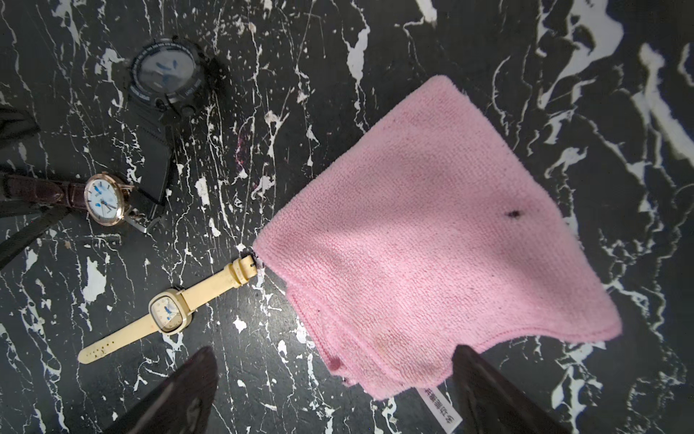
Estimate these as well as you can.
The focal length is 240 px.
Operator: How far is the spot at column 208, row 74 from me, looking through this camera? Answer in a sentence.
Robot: The depth of the spot at column 208, row 74 is 16.2 centimetres.
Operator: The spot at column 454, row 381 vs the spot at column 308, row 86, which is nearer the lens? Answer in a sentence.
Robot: Of the two, the spot at column 454, row 381 and the spot at column 308, row 86, the one nearest the camera is the spot at column 454, row 381.
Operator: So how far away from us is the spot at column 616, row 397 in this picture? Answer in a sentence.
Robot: From the viewpoint of this photo, the spot at column 616, row 397 is 15.6 centimetres away.
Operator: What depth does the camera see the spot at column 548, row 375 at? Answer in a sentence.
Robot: From the lens, the spot at column 548, row 375 is about 16.2 centimetres away.
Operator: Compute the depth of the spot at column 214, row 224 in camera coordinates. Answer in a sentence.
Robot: The spot at column 214, row 224 appears at a camera distance of 19.2 centimetres.
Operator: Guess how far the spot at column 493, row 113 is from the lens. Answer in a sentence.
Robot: Looking through the camera, the spot at column 493, row 113 is about 14.6 centimetres away.
